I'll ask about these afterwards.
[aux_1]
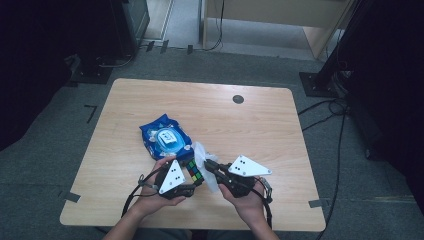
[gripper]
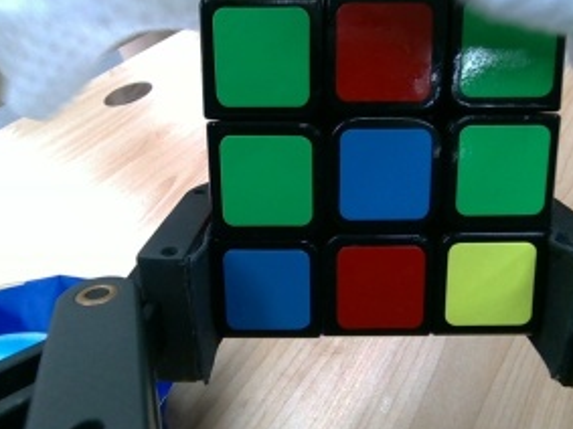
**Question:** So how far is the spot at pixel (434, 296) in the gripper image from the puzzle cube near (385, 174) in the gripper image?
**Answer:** About 2.3 cm.

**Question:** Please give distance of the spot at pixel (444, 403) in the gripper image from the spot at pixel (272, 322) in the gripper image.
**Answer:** About 11.3 cm.

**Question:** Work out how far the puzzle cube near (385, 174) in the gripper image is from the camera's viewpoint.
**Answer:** About 7.4 cm.

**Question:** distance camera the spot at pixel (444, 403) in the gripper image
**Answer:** About 16.1 cm.

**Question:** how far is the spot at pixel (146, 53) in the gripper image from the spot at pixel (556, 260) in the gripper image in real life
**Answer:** About 54.5 cm.

